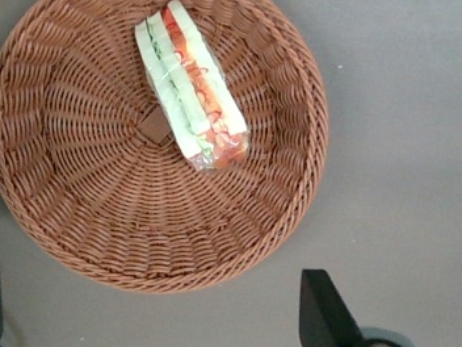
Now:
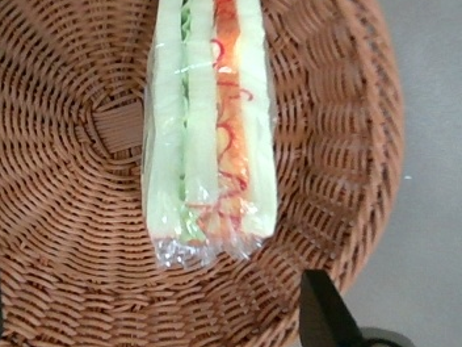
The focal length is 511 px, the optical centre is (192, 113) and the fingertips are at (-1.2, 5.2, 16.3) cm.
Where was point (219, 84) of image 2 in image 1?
[188, 72]
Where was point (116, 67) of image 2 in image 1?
[135, 94]
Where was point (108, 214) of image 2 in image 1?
[175, 180]
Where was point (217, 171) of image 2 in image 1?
[205, 113]
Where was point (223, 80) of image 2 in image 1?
[189, 69]
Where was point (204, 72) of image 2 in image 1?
[177, 70]
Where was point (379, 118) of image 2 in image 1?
[288, 45]
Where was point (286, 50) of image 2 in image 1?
[224, 33]
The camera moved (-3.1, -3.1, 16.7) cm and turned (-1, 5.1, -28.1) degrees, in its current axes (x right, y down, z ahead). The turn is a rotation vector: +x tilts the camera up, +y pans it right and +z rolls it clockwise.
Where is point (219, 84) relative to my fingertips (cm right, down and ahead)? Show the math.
Same point in image 1: (188, 72)
Lens distortion: small
Corrected for the turn = (188, 72) rotated by (1, -5.1, 28.1) degrees = (166, 55)
Parallax in x = 166 - 219 = -53 px
Pixels from centre = 166 - 192 = -26 px
Depth = (focal length · move right - pixels from centre · move ahead) / parallax = (511 · (-3.1) - (-26) · 16.7) / (-53) = (-1584.1 - (-434.2)) / (-53) = -1149.9 / (-53) = 21.7 cm
Right of the camera = (x - centre x) · depth / focal length = (219 - 192) · 21.7 / 511 = 1.1 cm
Down from the camera = (y - centre y) · depth / focal length = (84 - 113) · 21.7 / 511 = -1.2 cm
Offset = (right, down, depth) - fingertips = (1.1, -1.2, 21.7) - (-1.2, 5.2, 16.3) = (2.3, -6.4, 5.4) cm
Between the fingers? no
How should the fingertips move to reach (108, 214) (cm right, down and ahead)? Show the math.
Same point in image 1: (175, 180)
Lens distortion: small
Corrected for the turn = (175, 180) rotated by (1, -5.1, 28.1) degrees = (103, 145)
Parallax in y = 145 - 214 = -69 px
Pixels from centre = 145 - 113 = 32 px
Depth = (focal length · move down - pixels from centre · move ahead) / parallax = (511 · (-3.1) - 32 · 16.7) / (-69) = (-1584.1 - 534.4) / (-69) = -2118.5 / (-69) = 30.7 cm
Right of the camera = (x - centre x) · depth / focal length = (108 - 192) · 30.7 / 511 = -5.0 cm
Down from the camera = (y - centre y) · depth / focal length = (214 - 113) · 30.7 / 511 = 6.1 cm
Offset = (right, down, depth) - fingertips = (-5.0, 6.1, 30.7) - (-1.2, 5.2, 16.3) = (-3.8, 0.9, 14.4) cm
Between the fingers? no
